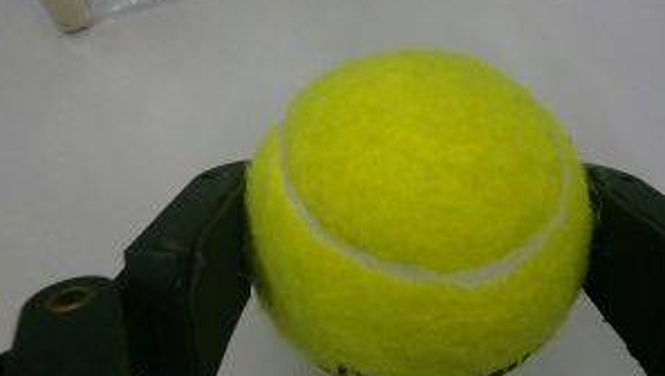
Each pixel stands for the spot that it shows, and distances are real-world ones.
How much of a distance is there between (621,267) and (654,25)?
143 mm

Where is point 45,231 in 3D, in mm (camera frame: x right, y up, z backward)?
(-88, -13, -157)

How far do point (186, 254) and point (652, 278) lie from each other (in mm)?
66

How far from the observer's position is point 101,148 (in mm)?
165

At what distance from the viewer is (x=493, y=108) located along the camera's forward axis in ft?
0.19

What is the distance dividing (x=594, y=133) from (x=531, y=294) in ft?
0.40

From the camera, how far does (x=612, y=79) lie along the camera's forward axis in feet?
0.54

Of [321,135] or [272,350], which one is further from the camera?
[272,350]

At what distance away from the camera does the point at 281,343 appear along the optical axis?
0.463 ft

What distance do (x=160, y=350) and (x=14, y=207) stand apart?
121 millimetres

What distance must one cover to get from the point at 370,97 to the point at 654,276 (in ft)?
0.16

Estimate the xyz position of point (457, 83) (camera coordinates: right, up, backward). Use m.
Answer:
(0.016, 0.014, -0.062)

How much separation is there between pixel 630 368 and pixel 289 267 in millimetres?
120

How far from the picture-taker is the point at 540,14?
6.90 inches

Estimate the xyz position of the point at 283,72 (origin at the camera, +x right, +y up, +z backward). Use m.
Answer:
(-0.017, 0.041, -0.172)

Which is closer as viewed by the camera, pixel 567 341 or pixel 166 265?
pixel 166 265

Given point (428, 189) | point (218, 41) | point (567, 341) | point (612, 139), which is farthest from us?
point (218, 41)

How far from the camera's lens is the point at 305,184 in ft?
0.20

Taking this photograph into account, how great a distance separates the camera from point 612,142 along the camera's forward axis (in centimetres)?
15.6

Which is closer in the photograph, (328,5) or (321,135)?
(321,135)

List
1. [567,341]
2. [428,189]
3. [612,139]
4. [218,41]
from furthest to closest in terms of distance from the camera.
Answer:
[218,41] > [612,139] > [567,341] > [428,189]

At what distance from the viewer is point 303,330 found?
0.07 m

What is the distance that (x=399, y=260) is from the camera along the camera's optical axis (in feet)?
0.18
